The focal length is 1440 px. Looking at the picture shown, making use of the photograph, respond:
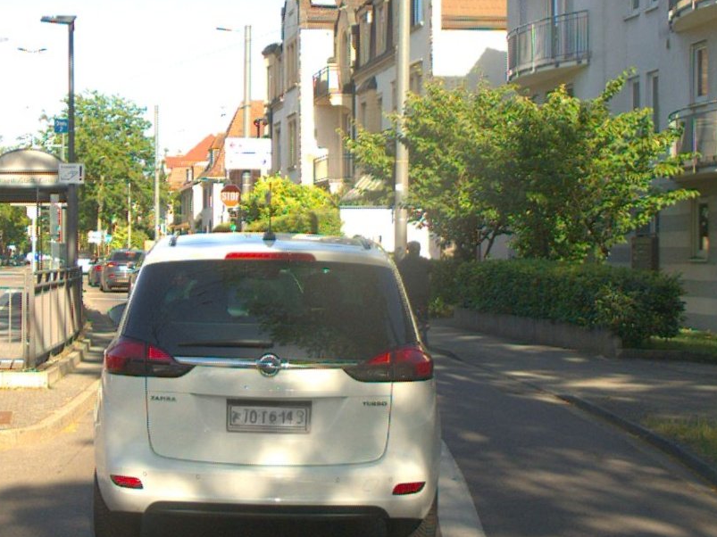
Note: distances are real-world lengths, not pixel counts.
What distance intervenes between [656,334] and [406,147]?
1189 cm

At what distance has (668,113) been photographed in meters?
29.3

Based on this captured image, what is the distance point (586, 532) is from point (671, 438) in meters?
4.03

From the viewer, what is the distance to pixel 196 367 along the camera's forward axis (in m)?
6.89

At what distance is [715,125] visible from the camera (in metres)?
25.6

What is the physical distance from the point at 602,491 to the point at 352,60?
52447 mm

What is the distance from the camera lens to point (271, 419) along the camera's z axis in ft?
22.6

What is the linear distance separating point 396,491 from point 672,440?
582 cm

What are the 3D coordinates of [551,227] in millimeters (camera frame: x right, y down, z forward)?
(3633, -735, 27957)

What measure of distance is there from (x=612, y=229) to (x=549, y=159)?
5.24 metres

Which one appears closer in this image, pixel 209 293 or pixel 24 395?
pixel 209 293

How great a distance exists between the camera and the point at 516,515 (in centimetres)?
890

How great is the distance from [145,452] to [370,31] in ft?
174

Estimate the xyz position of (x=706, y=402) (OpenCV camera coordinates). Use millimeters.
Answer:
(3386, 1248, 14610)

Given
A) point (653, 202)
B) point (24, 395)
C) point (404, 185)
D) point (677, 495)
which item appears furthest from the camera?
point (404, 185)

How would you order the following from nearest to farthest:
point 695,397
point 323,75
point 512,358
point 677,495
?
1. point 677,495
2. point 695,397
3. point 512,358
4. point 323,75

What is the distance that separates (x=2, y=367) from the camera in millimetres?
14768

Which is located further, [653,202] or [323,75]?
[323,75]

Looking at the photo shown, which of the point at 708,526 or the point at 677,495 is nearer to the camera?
the point at 708,526

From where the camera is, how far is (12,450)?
11.0 m

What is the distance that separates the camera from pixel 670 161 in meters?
26.7

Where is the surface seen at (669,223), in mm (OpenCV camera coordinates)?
(6085, -846, 29338)

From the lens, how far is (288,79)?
67.6 metres
